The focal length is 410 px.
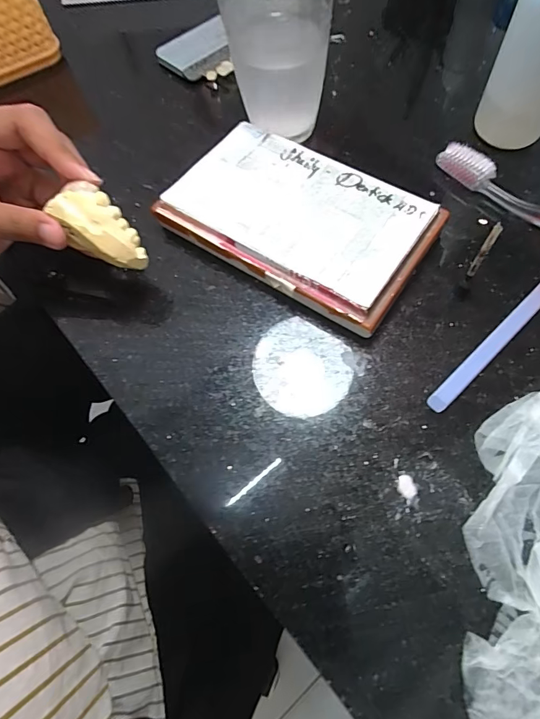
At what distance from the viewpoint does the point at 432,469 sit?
192 millimetres

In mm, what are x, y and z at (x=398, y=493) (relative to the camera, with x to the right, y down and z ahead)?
(61, 64, 188)

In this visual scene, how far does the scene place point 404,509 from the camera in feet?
0.608

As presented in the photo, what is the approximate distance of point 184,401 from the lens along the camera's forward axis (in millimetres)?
220

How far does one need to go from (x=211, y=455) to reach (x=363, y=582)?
9.1 cm

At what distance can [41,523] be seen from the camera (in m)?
0.306

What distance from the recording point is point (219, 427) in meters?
0.211

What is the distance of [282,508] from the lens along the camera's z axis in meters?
0.192

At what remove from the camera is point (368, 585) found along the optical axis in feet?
0.571

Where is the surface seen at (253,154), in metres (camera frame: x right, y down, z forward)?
(-0.009, -0.129, 0.264)

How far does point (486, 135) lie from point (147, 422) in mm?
291

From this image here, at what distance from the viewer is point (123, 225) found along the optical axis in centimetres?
22.2

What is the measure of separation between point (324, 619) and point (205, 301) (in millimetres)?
174

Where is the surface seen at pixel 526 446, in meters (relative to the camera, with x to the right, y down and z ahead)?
(0.126, 0.043, 0.190)

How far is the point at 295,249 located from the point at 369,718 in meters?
0.215

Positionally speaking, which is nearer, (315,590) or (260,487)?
(315,590)

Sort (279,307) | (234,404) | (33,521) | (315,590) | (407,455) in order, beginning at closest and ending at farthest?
(315,590)
(407,455)
(234,404)
(279,307)
(33,521)

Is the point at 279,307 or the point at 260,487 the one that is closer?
the point at 260,487

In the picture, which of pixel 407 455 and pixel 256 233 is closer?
pixel 407 455

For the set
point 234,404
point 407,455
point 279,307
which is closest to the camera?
point 407,455

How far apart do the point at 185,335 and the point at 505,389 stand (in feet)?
0.575

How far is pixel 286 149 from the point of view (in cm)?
26.2

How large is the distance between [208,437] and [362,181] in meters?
0.174
